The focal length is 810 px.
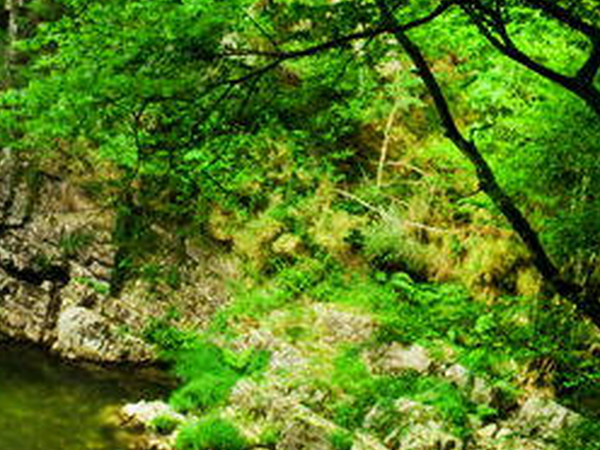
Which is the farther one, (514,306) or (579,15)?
(514,306)

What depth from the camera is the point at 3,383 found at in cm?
1236

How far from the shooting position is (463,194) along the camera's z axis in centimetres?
1247

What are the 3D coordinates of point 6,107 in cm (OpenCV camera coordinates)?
(-160, -65, 425)

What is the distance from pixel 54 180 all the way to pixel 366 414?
27.7ft

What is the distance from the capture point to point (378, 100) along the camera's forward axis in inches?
358

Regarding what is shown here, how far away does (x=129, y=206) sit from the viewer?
1550 cm

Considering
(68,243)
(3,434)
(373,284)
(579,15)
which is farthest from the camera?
(68,243)

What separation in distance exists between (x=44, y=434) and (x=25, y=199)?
673 centimetres

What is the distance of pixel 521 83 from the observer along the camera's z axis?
9.15 meters

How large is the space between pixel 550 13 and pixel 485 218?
787cm

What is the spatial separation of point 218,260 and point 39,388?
412cm

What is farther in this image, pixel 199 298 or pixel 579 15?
pixel 199 298

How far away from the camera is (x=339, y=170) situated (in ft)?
45.1

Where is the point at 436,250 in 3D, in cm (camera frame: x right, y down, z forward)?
(177, 37, 1239)

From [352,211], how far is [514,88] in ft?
14.3

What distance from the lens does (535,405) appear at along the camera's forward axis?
10.1 m

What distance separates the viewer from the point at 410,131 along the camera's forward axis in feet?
44.6

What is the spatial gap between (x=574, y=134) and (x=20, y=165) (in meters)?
11.7

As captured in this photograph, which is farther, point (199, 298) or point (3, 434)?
point (199, 298)

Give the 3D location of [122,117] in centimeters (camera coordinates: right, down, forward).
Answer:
(-85, -52, 385)

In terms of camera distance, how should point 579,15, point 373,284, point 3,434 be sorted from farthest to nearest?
point 373,284, point 3,434, point 579,15

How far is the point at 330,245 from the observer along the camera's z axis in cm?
1344
